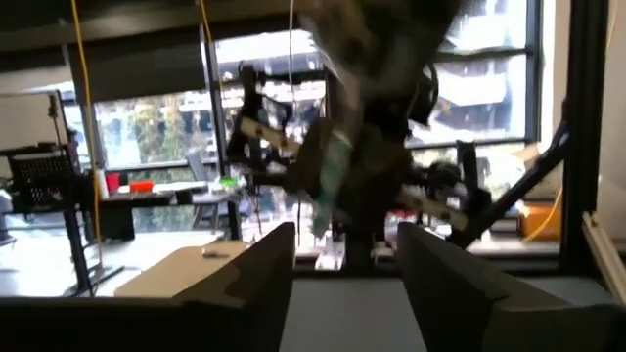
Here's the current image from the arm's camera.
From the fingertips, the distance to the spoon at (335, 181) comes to 8.4 cm.
